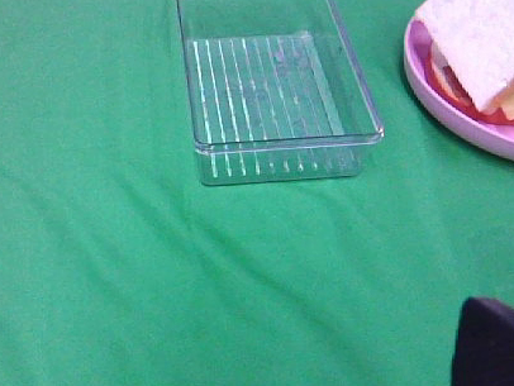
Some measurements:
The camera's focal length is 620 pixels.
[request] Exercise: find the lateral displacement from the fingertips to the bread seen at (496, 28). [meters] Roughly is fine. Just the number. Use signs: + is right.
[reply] 0.22
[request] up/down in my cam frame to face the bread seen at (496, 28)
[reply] up
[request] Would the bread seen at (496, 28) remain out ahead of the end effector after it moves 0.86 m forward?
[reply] No
